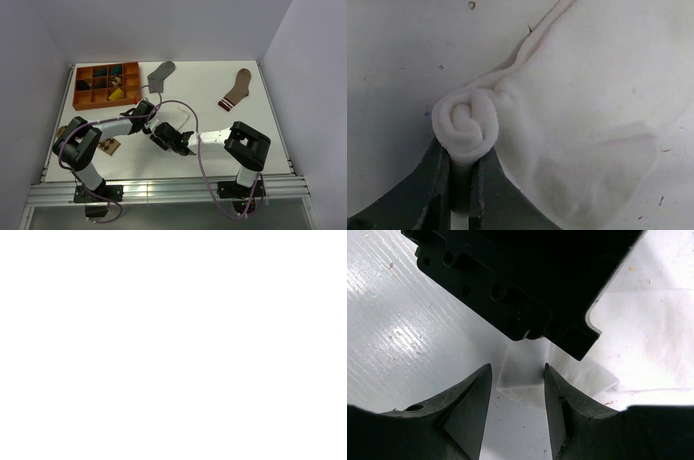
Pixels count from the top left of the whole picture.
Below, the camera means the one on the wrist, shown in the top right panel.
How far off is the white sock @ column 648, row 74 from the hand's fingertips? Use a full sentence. The distance separating the white sock @ column 648, row 74 from the fingertips is 93 millimeters.
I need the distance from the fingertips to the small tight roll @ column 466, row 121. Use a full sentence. The small tight roll @ column 466, row 121 lies roughly 12 millimeters from the fingertips.
